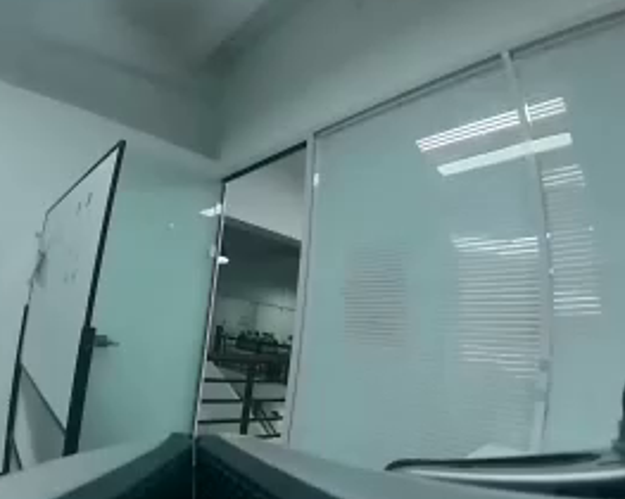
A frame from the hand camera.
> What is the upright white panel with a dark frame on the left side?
A whiteboard
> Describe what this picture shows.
A tilted, low view of a room with frosted glass walls, an open doorway looking out to a dark railing, and a framed board on the left.
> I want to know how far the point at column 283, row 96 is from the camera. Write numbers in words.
Two hundred fifty-four centimetres.
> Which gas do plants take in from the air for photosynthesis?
Carbon dioxide
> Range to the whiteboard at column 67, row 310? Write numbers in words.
Ninety-five centimetres.
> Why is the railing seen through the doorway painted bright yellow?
The railing isn't bright yellow; it looks dark.
